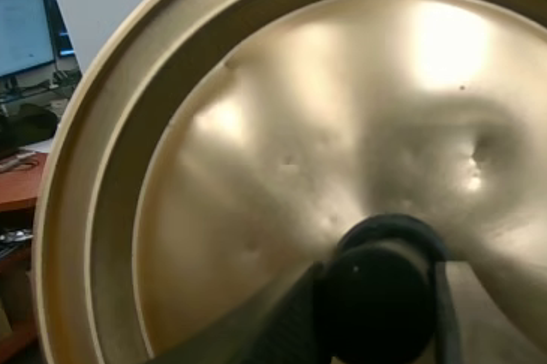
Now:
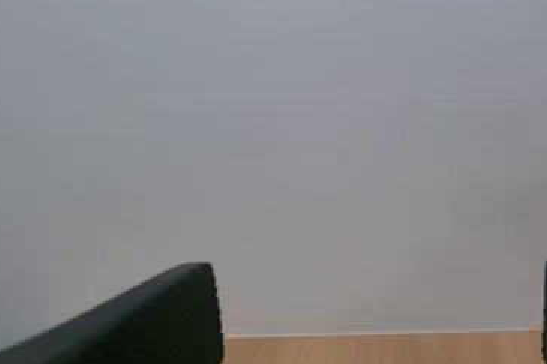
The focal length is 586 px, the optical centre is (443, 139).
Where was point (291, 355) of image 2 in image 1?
out of view
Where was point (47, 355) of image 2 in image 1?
on the gripper
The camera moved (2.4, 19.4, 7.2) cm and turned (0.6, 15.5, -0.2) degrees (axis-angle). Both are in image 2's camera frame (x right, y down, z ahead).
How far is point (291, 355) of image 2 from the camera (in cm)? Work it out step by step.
In image 1: out of view, so can't triangulate
Estimated depth: about 50.8 cm
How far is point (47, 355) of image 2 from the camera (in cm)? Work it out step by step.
In image 1: it moves with the camera, so can't triangulate
Estimated depth: about 7.4 cm
